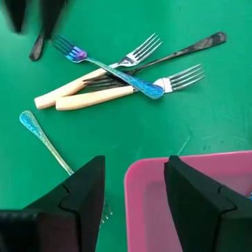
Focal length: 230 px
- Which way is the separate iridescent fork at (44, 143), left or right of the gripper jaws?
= left
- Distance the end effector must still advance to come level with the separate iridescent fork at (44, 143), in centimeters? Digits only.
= 19.1
